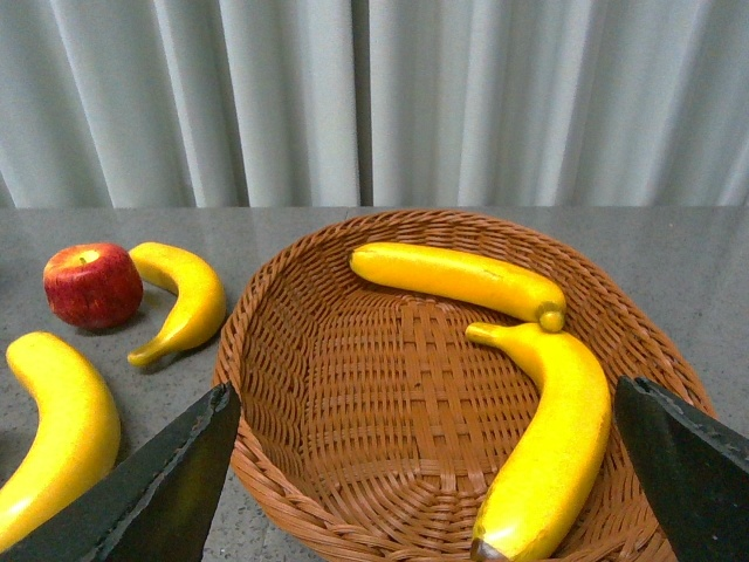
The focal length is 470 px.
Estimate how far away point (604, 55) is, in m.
0.568
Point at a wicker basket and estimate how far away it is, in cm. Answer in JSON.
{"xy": [380, 426], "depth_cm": 28.4}
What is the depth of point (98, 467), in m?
0.238
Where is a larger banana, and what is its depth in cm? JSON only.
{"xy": [74, 450], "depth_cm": 23.3}
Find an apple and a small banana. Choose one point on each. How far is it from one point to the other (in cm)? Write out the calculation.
Apple: at (91, 280), depth ≈ 36.0 cm
Small banana: at (500, 286), depth ≈ 35.3 cm
Difference in the image plane ≈ 31.5 cm
Depth difference = 36.0 - 35.3 = 0.7 cm
Straight-line distance = √(difference in the image plane² + depth difference²) = √(31.5² + 0.7²) = 31.5 cm
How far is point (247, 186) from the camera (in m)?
0.650
